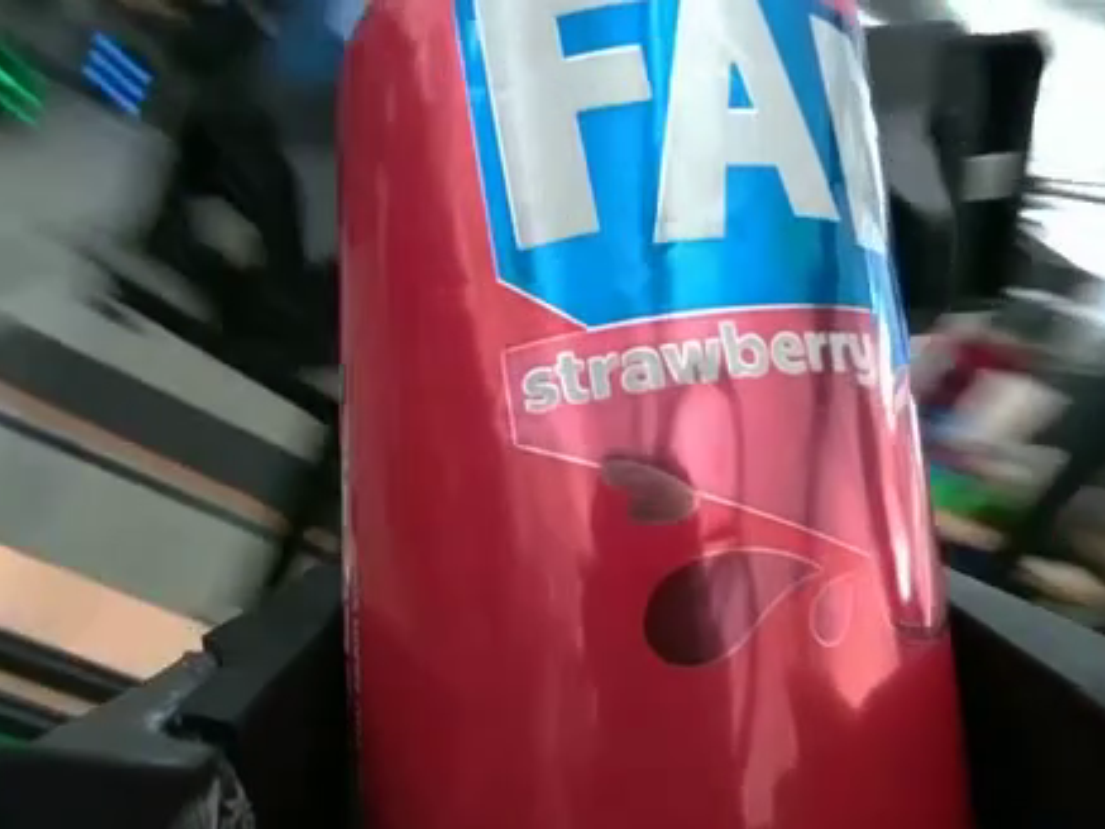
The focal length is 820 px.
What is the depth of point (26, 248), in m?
3.184
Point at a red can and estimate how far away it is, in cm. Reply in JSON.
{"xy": [651, 645], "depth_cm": 6.8}
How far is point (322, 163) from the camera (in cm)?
17.8
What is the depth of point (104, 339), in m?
2.896
